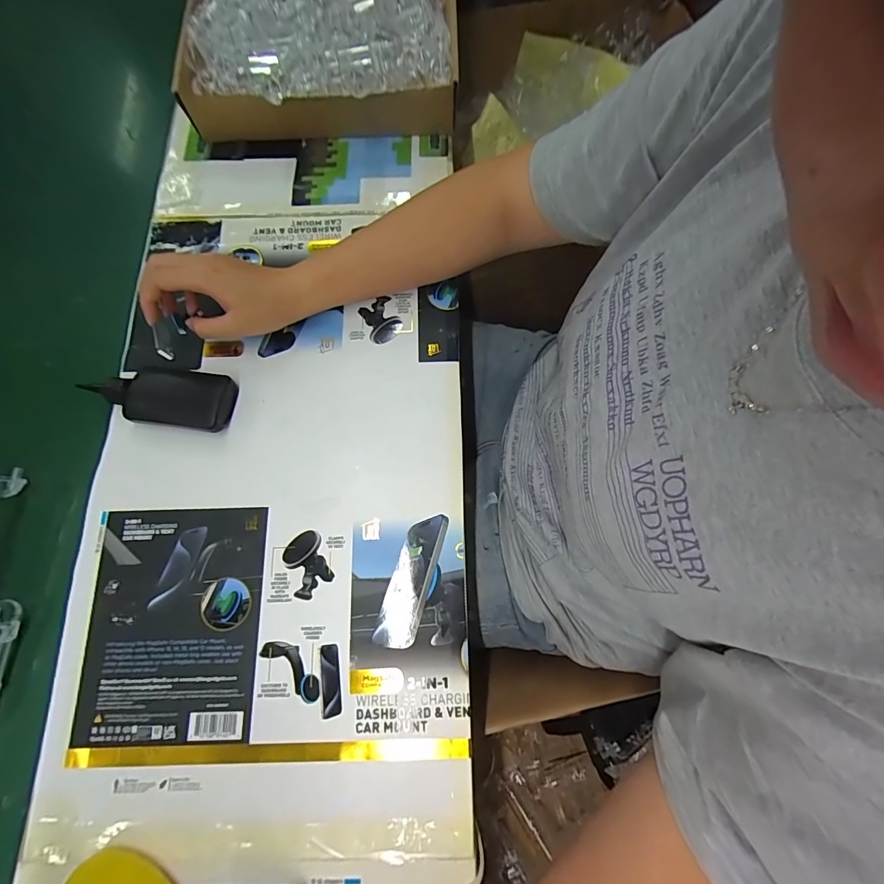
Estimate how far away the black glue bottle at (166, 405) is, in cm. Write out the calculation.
Endpoints: (77, 384), (235, 406)
Physical size ≈ 15.1 cm
Size in pixels = sqrt((235 - 77)^2 + (406 - 384)^2) = 160 px
Focal length ≈ 410 px
Depth = focal length * physical size / size in pixels = 410 * 15.1 / 160 = 38.7 cm
